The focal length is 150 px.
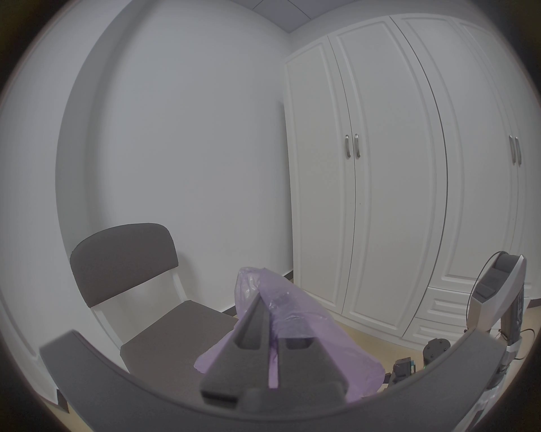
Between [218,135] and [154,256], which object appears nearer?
[154,256]

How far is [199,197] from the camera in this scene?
73.8 centimetres

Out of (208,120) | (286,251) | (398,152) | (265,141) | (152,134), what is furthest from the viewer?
(286,251)

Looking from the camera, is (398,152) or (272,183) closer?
(398,152)

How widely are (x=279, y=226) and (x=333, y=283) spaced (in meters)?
0.587

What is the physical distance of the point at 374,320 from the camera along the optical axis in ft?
1.975

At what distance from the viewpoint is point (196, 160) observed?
2.307 feet

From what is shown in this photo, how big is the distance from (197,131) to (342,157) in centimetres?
76.5

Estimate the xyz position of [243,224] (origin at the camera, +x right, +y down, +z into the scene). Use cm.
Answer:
(-17.2, 5.2, 93.9)

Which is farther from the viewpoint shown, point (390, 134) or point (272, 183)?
point (272, 183)

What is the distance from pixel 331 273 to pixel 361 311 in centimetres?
29.6

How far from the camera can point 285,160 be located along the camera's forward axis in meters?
1.169

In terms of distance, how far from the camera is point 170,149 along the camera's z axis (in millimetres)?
603

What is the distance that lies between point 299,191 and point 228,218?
0.455 m

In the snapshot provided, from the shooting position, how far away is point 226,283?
2.865 ft

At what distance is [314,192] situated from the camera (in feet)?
2.563

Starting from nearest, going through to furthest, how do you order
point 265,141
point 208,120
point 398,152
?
point 398,152 < point 208,120 < point 265,141

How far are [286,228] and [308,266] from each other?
41.5 centimetres

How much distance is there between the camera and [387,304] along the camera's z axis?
549 mm

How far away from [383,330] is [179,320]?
101.8cm

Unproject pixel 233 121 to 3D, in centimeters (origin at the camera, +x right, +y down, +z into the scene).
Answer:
(-23.1, -60.8, 81.9)

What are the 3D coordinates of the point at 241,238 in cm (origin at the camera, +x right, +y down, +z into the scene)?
(-18.6, 14.0, 93.6)

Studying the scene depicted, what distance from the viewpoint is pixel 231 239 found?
88.9 cm
